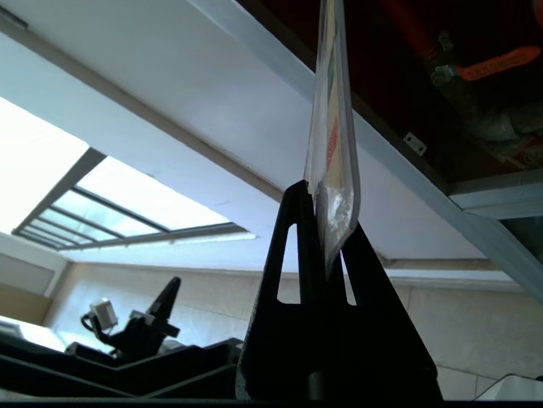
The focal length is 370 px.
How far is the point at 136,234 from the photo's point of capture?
282.3 cm

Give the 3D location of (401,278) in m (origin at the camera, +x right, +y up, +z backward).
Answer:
(0.543, -0.307, -1.505)

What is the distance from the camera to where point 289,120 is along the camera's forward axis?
2.704 feet

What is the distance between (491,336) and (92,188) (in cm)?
199.7

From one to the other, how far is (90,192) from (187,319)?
52.10 inches

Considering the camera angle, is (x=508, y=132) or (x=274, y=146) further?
(x=274, y=146)

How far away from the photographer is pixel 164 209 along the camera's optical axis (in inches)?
79.13

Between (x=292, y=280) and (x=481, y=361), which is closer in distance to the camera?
(x=481, y=361)

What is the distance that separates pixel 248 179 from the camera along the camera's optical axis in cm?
113.4

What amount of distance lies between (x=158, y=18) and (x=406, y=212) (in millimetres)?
781

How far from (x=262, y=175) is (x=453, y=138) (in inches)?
27.72

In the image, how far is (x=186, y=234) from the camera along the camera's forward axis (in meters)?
2.271

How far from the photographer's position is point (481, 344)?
1.247m

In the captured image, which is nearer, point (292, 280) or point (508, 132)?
point (508, 132)

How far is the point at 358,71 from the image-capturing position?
40.3cm

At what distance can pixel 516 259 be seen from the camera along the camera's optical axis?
1.947 ft

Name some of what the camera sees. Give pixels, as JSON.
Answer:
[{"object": "card", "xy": [332, 148]}]

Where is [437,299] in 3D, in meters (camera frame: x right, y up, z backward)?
(0.663, -0.379, -1.438)
